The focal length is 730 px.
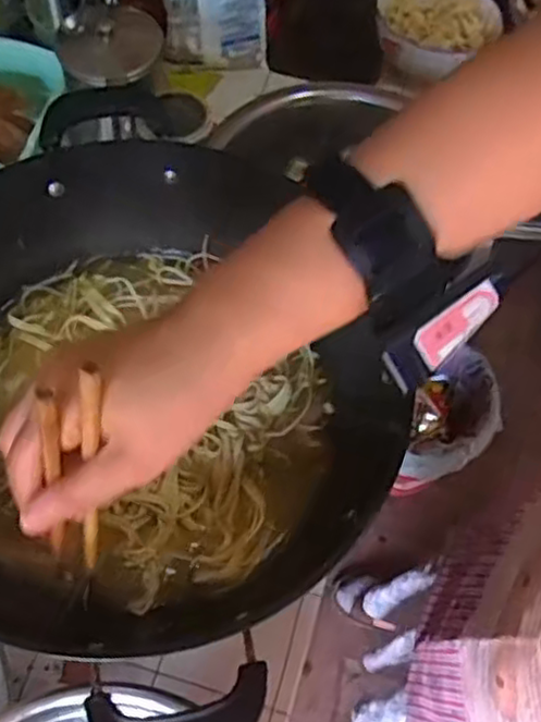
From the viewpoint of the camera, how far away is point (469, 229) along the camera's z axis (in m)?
0.350

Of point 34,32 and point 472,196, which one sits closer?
point 472,196

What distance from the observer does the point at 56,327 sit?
0.592m

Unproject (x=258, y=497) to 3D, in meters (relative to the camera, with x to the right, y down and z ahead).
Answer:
(-0.009, 0.104, 0.540)

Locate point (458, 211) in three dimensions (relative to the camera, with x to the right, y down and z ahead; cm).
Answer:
(8.6, -6.6, 34.8)

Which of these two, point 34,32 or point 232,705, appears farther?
point 34,32

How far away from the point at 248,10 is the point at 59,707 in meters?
0.757

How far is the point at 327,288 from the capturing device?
324mm

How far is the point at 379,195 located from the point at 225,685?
1.470 ft

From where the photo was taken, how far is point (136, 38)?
29.90 inches

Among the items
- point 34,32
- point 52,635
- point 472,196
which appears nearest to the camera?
point 472,196

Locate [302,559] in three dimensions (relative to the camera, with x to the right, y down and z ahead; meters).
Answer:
(0.023, 0.147, 0.523)

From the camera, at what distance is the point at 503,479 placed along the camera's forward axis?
57.67 inches

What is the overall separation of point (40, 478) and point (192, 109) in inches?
19.05

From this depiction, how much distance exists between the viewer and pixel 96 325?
600mm

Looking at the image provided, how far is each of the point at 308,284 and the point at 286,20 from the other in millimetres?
733

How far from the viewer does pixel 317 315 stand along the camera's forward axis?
0.328m

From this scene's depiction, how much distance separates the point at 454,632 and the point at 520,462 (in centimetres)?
92.7

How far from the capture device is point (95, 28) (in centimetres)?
74.2

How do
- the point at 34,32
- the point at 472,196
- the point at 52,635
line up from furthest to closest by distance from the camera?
the point at 34,32 → the point at 52,635 → the point at 472,196

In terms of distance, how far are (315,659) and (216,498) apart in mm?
861

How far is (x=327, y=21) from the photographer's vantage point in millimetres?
955
